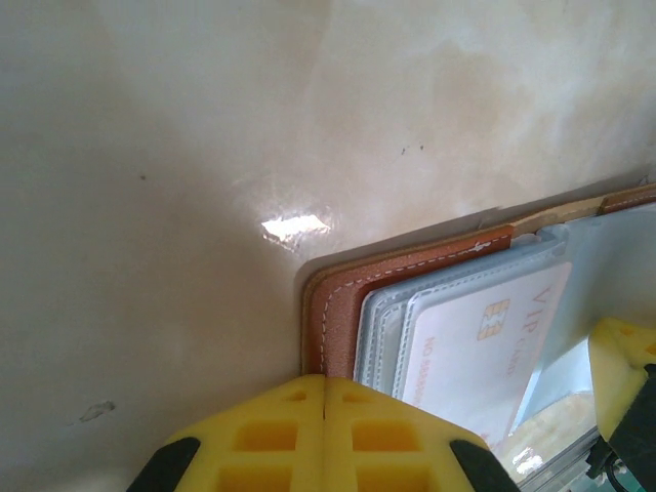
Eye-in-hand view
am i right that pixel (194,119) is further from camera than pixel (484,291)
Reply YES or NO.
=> NO.
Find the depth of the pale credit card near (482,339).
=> ~10.5cm.
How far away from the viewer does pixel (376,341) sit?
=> ~8.7cm.
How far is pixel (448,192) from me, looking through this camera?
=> ~9.0cm.
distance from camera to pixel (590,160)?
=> ~11.6cm.
